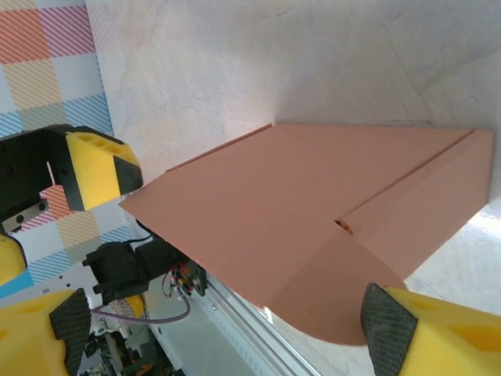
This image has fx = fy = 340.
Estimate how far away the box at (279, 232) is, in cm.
15.6
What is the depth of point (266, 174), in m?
0.19
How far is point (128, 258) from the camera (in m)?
0.53
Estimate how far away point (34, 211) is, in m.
0.24
